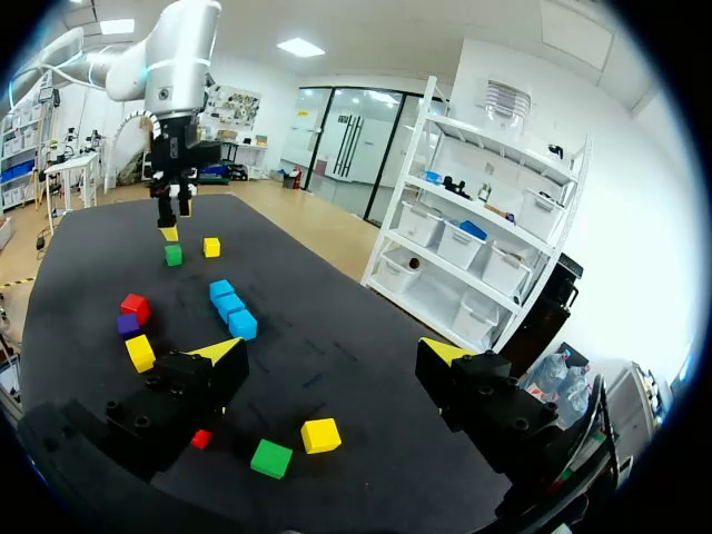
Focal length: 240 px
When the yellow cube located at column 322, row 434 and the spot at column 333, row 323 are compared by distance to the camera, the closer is the yellow cube located at column 322, row 434.
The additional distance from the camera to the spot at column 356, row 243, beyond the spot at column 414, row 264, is 127.4 centimetres.
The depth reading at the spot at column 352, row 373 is 29.6 centimetres.
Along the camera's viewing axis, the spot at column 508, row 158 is 131.6 centimetres out.
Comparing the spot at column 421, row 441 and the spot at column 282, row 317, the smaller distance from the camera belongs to the spot at column 421, row 441.
